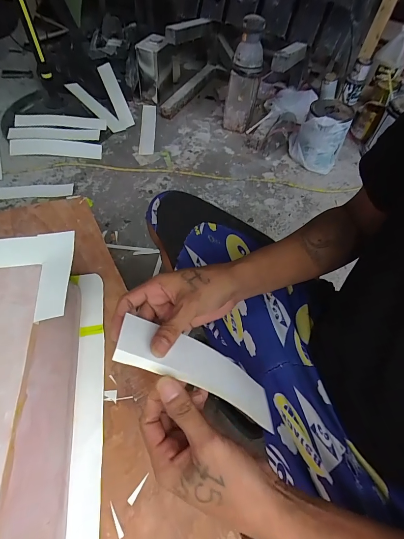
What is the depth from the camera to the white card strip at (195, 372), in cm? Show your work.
Opposite edges: (119, 335), (267, 403)
True size across the line of sight ≈ 17.5 cm
Size in pixels = √((267 − 119)² + (403 − 335)²) = 163 px
Focal length ≈ 290 px
Depth = focal length × true size ÷ size in pixels = 290 × 17.5 ÷ 163 = 31.1 cm
